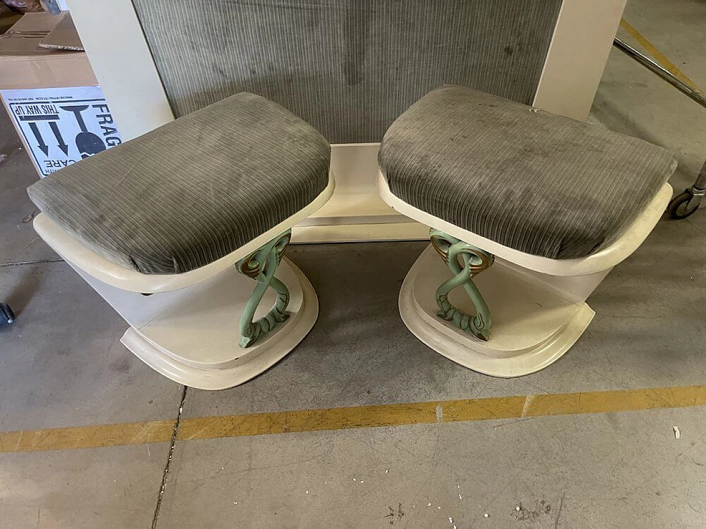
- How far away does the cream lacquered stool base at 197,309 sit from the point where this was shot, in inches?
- 54.7 in
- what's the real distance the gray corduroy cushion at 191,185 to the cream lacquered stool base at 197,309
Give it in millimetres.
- 407 mm
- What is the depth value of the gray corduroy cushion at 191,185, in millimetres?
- 1053 mm
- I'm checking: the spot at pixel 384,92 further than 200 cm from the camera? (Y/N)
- N
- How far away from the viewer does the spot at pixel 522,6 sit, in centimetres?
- 127.3 cm
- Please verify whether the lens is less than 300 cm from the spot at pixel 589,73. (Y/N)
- Y
